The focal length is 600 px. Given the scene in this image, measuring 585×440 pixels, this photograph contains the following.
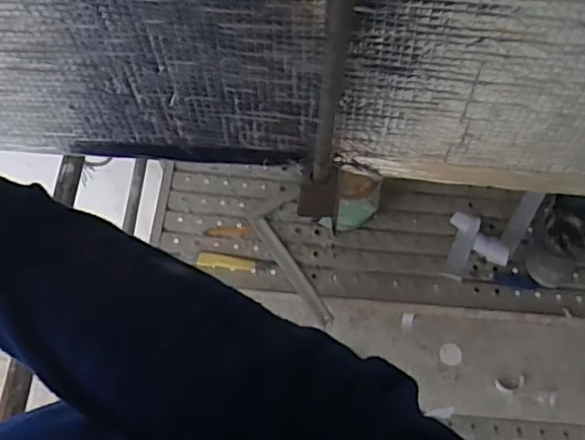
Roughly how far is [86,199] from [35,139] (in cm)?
168.0

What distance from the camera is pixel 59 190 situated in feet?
3.612

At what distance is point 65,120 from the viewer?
37.2 centimetres

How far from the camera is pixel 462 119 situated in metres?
0.333

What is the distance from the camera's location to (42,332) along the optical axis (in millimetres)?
256

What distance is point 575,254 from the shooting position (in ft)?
4.448

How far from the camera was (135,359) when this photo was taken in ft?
0.856

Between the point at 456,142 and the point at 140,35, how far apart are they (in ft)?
0.613

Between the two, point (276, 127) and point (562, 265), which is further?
point (562, 265)

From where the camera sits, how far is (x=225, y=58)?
317 mm

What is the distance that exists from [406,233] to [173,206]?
1.919ft

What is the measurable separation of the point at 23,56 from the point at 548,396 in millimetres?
2440

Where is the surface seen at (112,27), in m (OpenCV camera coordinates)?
(-0.090, -0.097, 0.302)

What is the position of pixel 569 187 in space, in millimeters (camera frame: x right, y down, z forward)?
(177, -21, 384)

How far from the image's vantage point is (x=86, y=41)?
0.311m

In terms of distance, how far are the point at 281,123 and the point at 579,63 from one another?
162 millimetres

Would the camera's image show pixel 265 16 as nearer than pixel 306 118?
Yes

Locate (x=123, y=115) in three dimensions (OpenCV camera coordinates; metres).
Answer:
(-0.103, -0.064, 0.367)

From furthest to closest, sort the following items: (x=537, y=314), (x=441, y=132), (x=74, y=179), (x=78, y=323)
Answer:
(x=537, y=314), (x=74, y=179), (x=441, y=132), (x=78, y=323)

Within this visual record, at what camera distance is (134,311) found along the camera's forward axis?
0.262 metres

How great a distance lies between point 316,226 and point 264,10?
48.30 inches

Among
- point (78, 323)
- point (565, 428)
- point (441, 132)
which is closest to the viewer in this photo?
point (78, 323)
